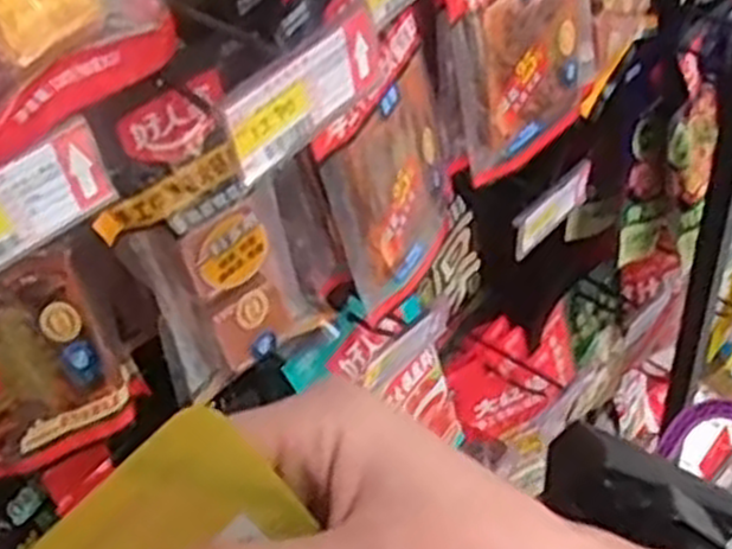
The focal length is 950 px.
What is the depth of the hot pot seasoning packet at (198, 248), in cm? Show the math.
Edges: (147, 84), (280, 350)
Real size ≈ 18.9 cm
Apparent size = √((280 − 147)² + (350 − 84)²) = 297 px
Distance from the camera = focal length × real size ÷ apparent size = 950 × 18.9 ÷ 297 = 60.5 cm
